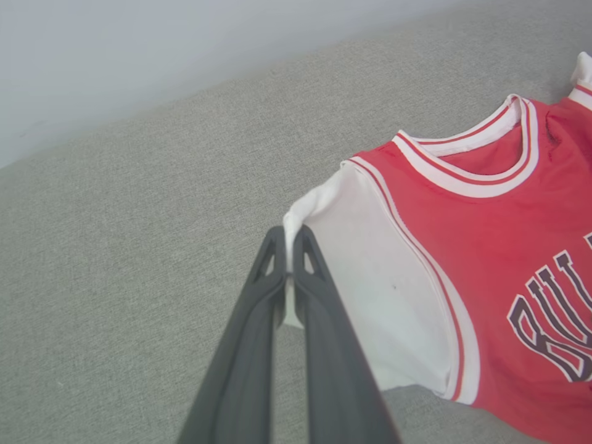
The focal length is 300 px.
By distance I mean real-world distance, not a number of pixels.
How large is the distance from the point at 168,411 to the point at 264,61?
54.1 cm

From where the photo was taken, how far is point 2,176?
354 millimetres

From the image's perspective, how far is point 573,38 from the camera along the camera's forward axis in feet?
1.123

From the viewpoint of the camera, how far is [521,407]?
0.587ft

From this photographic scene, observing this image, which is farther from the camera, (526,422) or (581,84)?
(581,84)

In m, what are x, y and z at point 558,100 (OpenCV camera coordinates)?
(0.272, -0.126, 0.294)

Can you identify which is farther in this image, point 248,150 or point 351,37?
point 351,37

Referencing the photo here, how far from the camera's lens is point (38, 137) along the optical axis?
518mm

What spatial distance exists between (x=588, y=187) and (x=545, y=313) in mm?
122

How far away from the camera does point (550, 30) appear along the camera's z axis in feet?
1.158

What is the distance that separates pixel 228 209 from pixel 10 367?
21.1cm

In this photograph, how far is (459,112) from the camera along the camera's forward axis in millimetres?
298

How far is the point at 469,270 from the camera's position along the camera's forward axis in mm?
211

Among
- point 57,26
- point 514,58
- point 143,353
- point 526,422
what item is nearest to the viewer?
point 526,422

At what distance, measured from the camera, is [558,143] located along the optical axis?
0.255 metres

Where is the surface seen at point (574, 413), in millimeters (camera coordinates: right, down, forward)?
(172, 119, 176)

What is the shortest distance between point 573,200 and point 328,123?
0.223 metres
